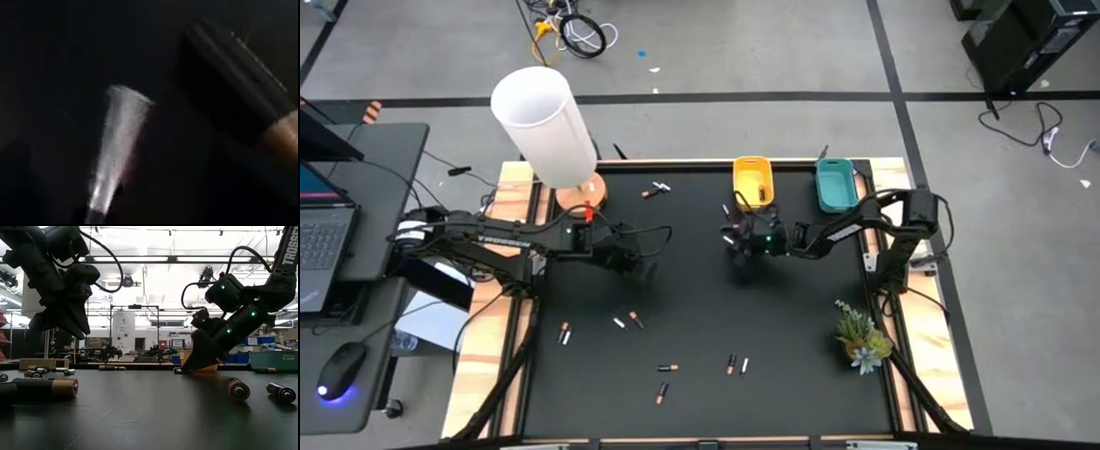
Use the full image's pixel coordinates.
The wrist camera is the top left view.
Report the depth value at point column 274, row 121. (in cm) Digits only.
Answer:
11.8
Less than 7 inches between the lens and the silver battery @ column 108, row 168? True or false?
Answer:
True
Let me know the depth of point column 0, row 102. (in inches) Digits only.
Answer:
5.0
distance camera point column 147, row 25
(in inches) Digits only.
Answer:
5.6
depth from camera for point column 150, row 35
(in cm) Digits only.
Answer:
14.1
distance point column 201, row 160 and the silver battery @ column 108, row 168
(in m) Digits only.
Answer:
0.024
